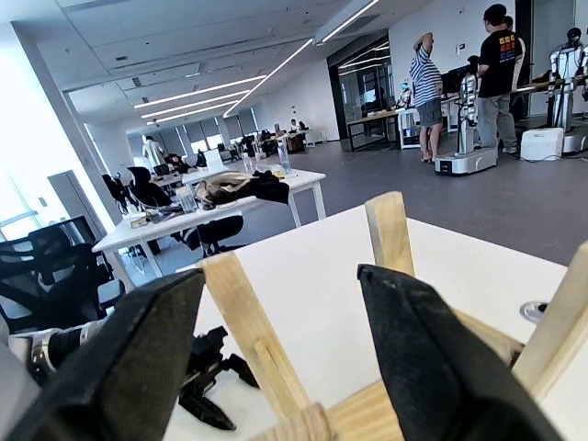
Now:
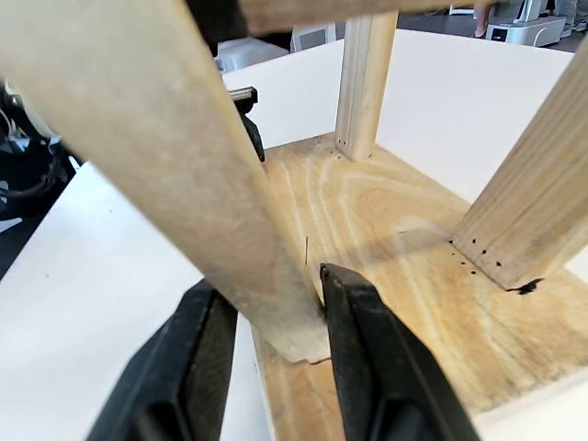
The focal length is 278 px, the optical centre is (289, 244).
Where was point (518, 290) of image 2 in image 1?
out of view
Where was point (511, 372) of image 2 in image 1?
out of view
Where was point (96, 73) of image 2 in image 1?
out of view
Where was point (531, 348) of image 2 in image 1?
out of view
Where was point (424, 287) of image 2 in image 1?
out of view
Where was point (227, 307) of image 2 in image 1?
on the gripper
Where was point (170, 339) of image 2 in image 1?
on the gripper
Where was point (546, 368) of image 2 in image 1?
out of view
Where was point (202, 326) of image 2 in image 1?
on the gripper
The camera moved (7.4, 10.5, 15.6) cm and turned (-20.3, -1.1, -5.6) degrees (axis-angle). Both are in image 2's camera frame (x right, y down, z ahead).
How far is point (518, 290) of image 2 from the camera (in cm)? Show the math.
In image 1: out of view, so can't triangulate
Estimated depth ≈ 12.2 cm
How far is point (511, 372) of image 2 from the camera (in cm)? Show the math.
In image 1: out of view, so can't triangulate
Estimated depth ≈ 9.8 cm
